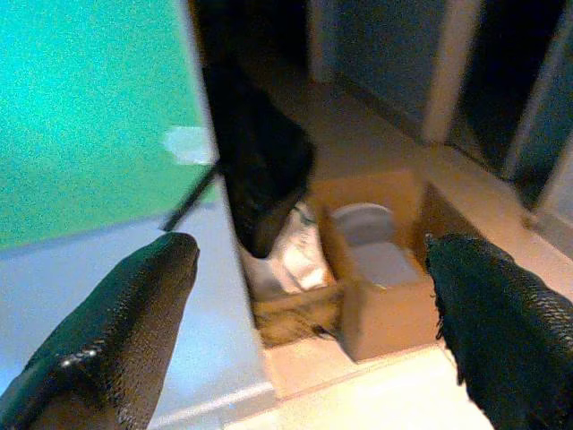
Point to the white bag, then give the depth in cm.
(286,255), 75.6 cm
